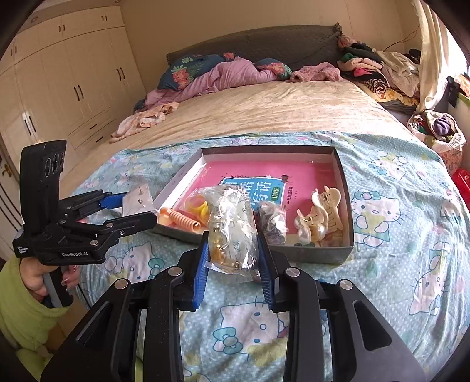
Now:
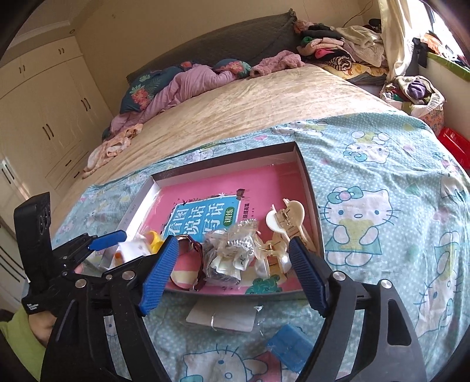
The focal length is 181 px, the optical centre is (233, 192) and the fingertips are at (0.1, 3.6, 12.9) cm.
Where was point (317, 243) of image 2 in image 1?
[347, 224]
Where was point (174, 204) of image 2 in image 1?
[222, 177]
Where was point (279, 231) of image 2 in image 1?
[321, 207]
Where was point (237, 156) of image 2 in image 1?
[281, 148]
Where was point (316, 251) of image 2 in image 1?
[343, 230]
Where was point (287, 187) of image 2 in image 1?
[322, 181]
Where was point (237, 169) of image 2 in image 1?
[281, 159]
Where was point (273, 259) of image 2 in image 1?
[313, 228]
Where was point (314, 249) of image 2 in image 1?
[342, 228]
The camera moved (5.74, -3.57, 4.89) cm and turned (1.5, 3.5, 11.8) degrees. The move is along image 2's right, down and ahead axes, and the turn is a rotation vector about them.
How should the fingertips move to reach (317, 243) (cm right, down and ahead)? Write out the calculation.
In image 1: (347, 224)
Lens distortion: too large to triangulate
Depth ≈ 15.1 cm
Right of the camera ≈ 7.9 cm
Down from the camera ≈ 4.7 cm
Offset = (right, down, depth) - fingertips = (7.9, 4.7, 15.1) - (0.1, 3.6, 12.9) = (7.8, 1.1, 2.2) cm
Is that point where the fingertips would close? no
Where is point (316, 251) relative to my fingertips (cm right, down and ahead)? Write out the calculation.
In image 1: (343, 230)
Lens distortion: too large to triangulate
Depth ≈ 15.4 cm
Right of the camera ≈ 8.0 cm
Down from the camera ≈ 5.6 cm
Offset = (right, down, depth) - fingertips = (8.0, 5.6, 15.4) - (0.1, 3.6, 12.9) = (7.9, 2.0, 2.5) cm
Is that point where the fingertips would close? no
